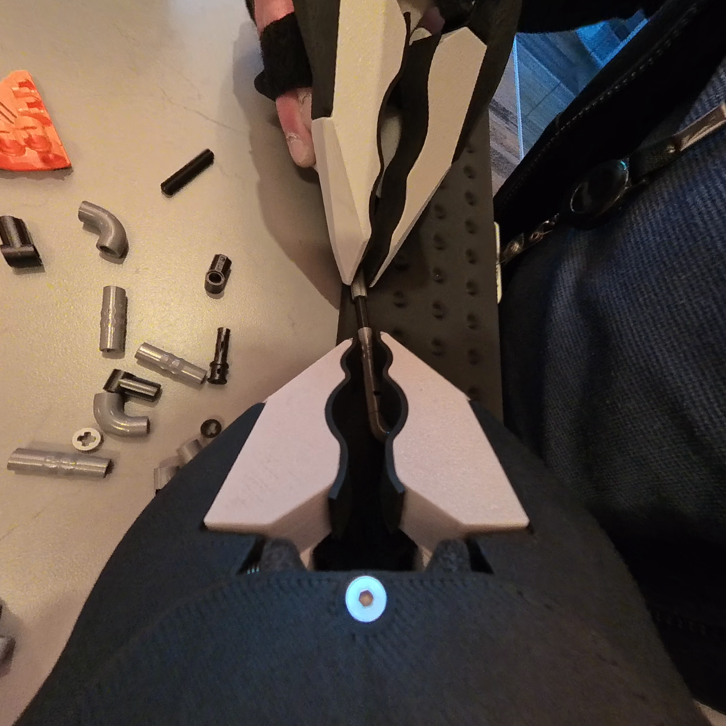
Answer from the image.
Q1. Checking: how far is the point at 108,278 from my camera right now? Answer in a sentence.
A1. Seen from the camera, the point at 108,278 lies at a depth of 0.129 metres.

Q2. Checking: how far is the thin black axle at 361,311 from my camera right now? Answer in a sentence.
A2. Seen from the camera, the thin black axle at 361,311 lies at a depth of 0.157 metres.

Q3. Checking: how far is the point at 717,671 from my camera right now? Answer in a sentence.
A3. Seen from the camera, the point at 717,671 lies at a depth of 0.133 metres.

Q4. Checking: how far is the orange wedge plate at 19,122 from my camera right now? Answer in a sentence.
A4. Seen from the camera, the orange wedge plate at 19,122 lies at a depth of 0.122 metres.

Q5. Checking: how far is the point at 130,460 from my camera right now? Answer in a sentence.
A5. Seen from the camera, the point at 130,460 lies at a depth of 0.118 metres.

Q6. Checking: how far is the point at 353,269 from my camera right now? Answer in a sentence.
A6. Seen from the camera, the point at 353,269 lies at a depth of 0.151 metres.

